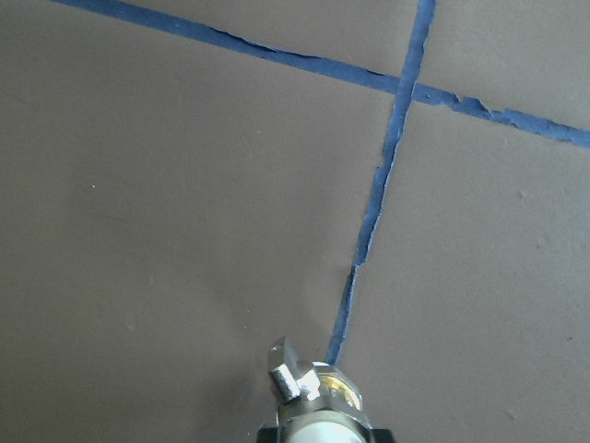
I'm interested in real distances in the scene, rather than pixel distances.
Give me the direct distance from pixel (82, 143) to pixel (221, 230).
About 9.3 cm.
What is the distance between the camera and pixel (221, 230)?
Approximately 24.4 cm.
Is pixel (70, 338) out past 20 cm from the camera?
yes
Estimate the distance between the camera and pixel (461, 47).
Its depth is about 25.0 cm.
